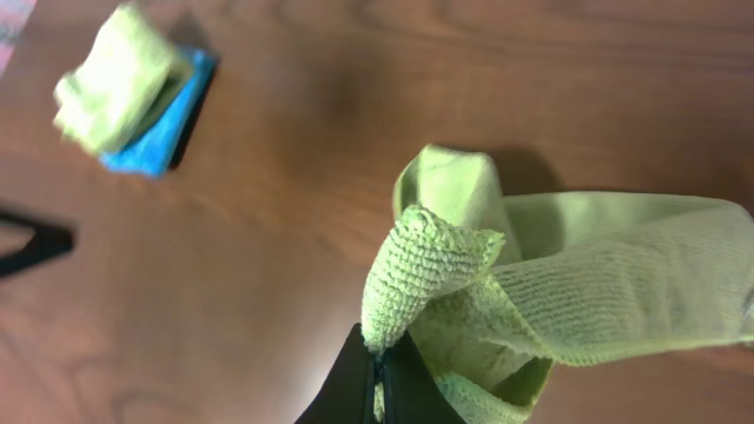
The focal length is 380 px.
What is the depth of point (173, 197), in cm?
43.3
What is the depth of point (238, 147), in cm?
41.2
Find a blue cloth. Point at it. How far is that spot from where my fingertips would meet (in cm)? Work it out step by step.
Where the fingertips would meet: pixel (372, 350), depth: about 9.5 cm
Blue cloth: pixel (145, 157), depth: about 43.9 cm
Forward = object depth - fingertip depth = 43.9 - 9.5 = 34.4 cm
Right of the fingertips: about -26.3 cm
Down from the fingertips: about -9.6 cm
Straight-line distance = sqrt(forward^2 + right^2 + down^2) = sqrt(34.4^2 + (-26.3)^2 + (-9.6)^2) = 44.4 cm
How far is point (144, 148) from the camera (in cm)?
44.2
